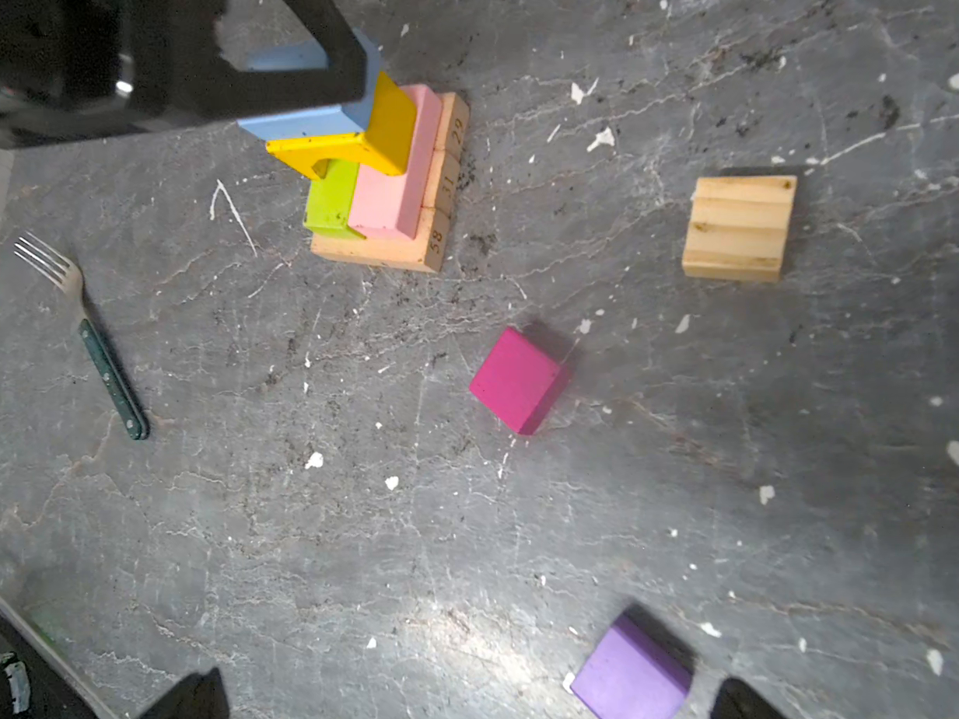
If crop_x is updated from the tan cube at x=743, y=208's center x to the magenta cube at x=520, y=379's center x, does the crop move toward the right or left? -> Left.
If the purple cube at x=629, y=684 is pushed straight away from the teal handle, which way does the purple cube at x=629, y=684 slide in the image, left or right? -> Right.
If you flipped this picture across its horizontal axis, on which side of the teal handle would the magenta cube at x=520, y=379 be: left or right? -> Right.
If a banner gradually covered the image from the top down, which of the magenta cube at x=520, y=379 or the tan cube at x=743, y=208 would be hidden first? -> The tan cube.
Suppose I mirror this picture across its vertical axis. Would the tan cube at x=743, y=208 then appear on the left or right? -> Left.
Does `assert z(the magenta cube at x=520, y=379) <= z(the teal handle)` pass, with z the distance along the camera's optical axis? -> Yes.
